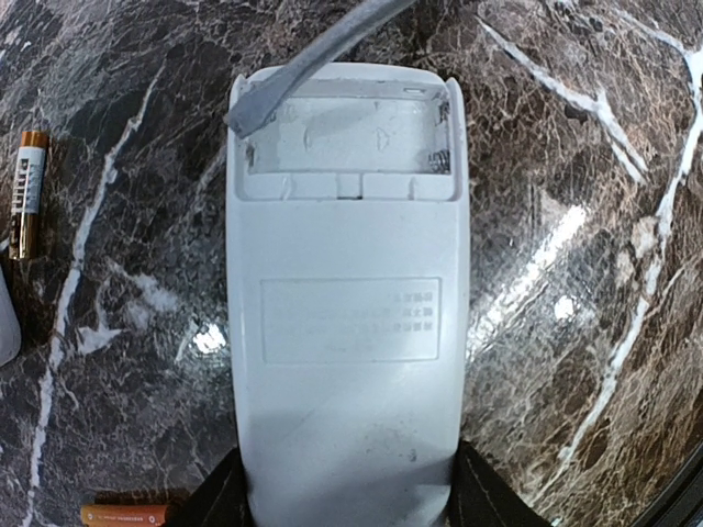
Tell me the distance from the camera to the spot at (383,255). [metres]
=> In this image, the depth of the spot at (383,255) is roughly 0.078 metres.
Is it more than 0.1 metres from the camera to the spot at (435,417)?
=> No.
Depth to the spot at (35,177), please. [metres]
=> The spot at (35,177) has a depth from the camera of 0.096 metres.
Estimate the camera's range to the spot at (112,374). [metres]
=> The range from the camera to the spot at (112,374) is 0.100 metres.
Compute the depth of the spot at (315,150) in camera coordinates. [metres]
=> The camera is separated from the spot at (315,150) by 0.083 metres.
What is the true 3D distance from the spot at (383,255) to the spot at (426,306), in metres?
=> A string stretched from the spot at (383,255) to the spot at (426,306) would measure 0.014 metres.
